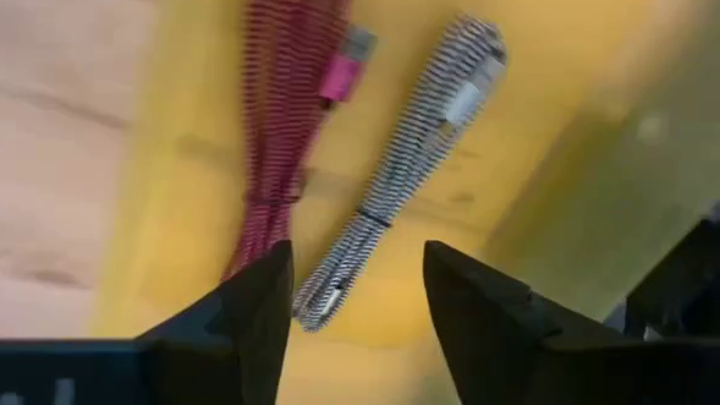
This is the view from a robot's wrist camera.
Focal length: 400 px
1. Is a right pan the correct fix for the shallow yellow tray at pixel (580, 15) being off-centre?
yes
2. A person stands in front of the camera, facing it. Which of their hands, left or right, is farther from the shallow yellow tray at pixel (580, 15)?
right
